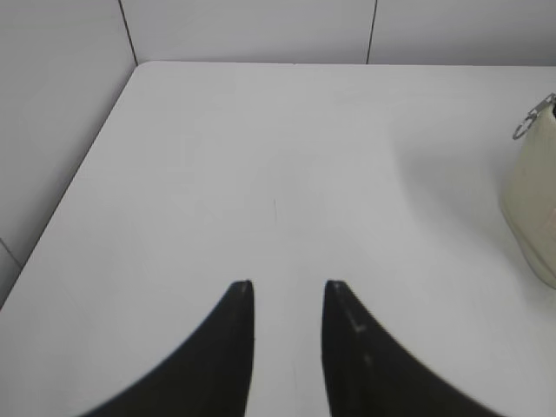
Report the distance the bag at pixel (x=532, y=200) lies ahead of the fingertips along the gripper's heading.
27.4 centimeters.
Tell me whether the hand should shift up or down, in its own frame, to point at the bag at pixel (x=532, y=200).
Down.
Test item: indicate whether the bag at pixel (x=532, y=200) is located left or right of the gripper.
Right.
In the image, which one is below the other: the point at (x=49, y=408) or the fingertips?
The point at (x=49, y=408).
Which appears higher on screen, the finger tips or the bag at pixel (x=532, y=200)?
The bag at pixel (x=532, y=200).
